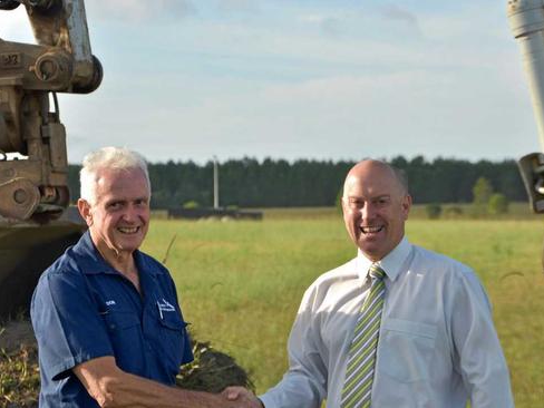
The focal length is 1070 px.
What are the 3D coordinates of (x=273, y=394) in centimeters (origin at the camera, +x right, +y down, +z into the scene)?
(1, 61, 345)

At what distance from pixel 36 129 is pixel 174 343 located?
315cm

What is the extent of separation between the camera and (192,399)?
310cm

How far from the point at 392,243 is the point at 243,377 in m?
2.46

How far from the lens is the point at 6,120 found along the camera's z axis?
611 cm

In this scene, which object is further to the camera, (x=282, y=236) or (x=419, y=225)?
(x=419, y=225)

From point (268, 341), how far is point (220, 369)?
5708mm

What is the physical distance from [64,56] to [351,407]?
3.55m

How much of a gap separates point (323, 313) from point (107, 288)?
28.2 inches

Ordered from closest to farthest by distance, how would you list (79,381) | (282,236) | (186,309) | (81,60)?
(79,381)
(81,60)
(186,309)
(282,236)

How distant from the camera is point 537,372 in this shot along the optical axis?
9.39 metres

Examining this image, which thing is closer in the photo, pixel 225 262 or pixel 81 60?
pixel 81 60

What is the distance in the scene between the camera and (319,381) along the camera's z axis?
350 cm

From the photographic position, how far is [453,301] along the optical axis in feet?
10.5

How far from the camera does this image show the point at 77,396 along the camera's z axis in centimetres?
305

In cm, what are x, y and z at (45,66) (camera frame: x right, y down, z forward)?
(-128, -78, 609)

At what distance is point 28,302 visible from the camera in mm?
6532

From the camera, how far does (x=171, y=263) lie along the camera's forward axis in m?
20.5

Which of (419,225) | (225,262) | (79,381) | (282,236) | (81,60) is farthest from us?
(419,225)

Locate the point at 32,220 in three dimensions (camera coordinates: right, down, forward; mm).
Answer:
(-1369, 93, 6174)

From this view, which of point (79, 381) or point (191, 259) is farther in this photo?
point (191, 259)

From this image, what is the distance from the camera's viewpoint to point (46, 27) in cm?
638

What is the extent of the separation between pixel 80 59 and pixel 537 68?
2.61 metres
